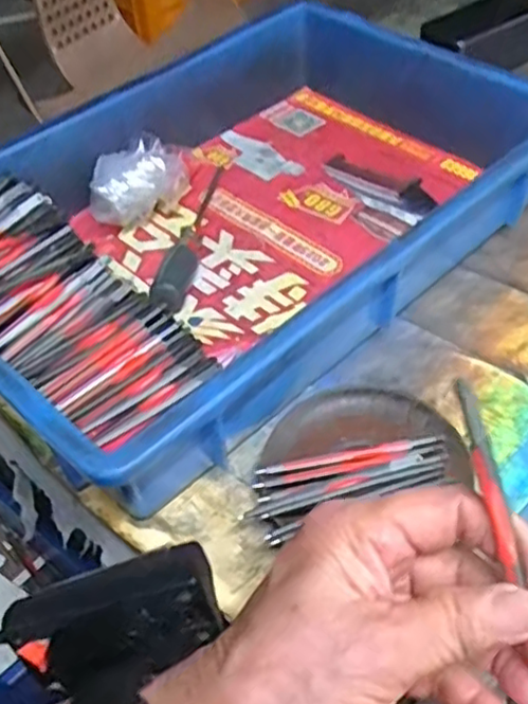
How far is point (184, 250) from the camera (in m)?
0.51
